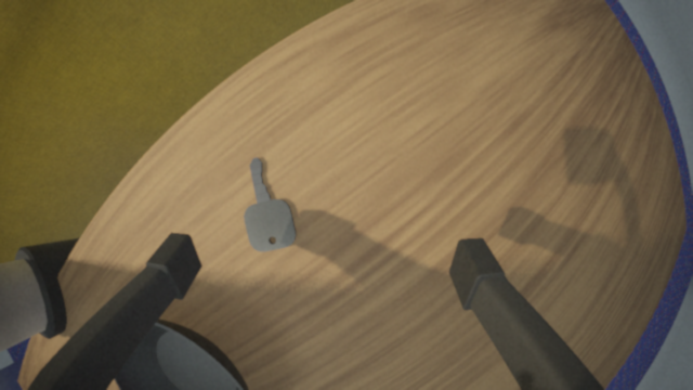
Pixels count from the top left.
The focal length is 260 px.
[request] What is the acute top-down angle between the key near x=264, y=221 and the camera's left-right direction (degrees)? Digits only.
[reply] 77
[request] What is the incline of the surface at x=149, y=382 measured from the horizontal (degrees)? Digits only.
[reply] 54
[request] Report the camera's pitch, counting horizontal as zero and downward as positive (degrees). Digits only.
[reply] 87
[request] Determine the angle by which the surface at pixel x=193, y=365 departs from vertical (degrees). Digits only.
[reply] 90
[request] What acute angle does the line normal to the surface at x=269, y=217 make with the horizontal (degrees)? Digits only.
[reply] 90
